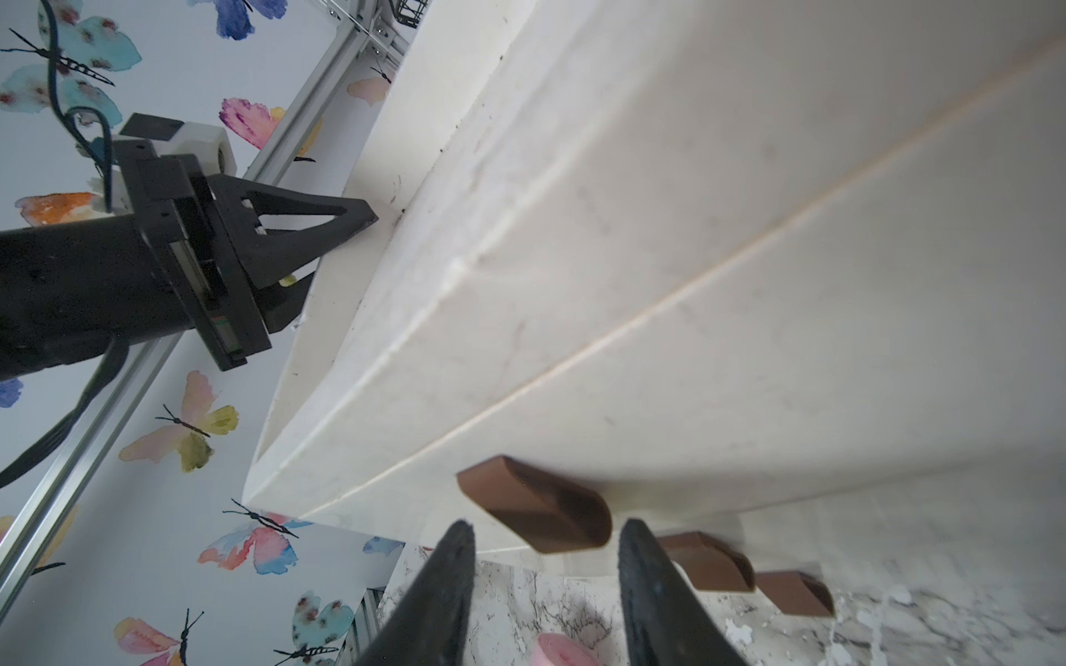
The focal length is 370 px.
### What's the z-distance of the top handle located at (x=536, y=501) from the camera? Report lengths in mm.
87 millimeters

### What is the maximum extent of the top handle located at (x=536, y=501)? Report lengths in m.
0.040 meters

